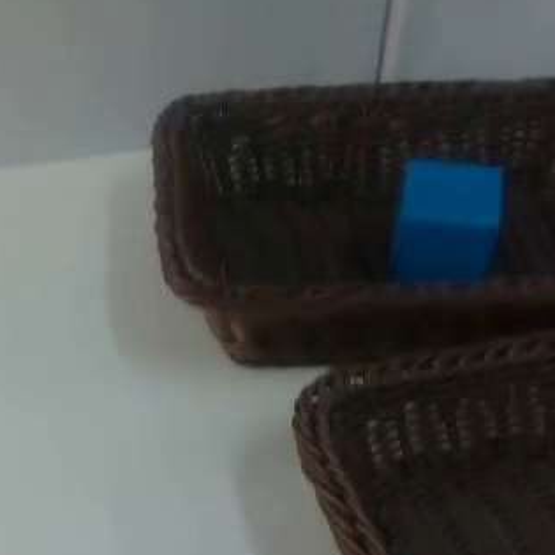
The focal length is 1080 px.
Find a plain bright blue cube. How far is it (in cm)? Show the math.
Pixel: (446, 228)
Edge pixels: (396, 219), (499, 229)
Size in pixels = √((499 − 396)² + (229 − 219)²) = 103 px
Physical size ≈ 5.1 cm
Distance = focal length × physical size ÷ size in pixels = 1080 × 5.1 ÷ 103 = 53.5 cm
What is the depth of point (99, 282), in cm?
63.4
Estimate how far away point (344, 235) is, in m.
0.631
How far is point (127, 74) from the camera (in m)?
0.685
